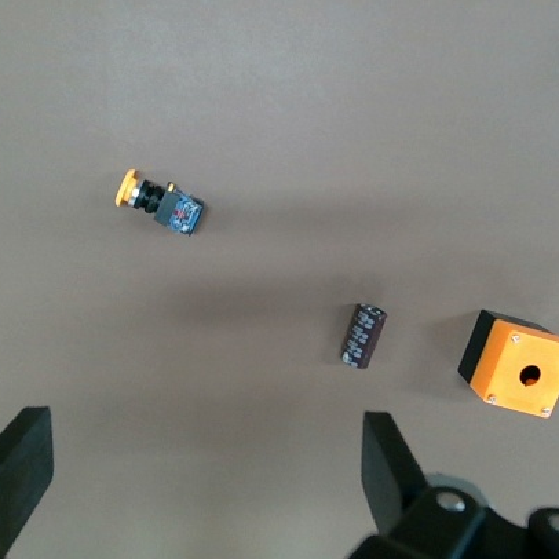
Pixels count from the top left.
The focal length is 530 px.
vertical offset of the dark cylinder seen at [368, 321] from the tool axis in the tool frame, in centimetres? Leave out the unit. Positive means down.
7.5
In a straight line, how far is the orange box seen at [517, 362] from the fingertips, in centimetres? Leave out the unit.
44.6
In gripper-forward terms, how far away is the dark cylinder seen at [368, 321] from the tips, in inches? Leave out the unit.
14.4
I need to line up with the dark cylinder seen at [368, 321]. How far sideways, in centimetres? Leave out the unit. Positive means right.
13.7
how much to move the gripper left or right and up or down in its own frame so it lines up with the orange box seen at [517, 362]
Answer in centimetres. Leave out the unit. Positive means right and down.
27.4, 10.7
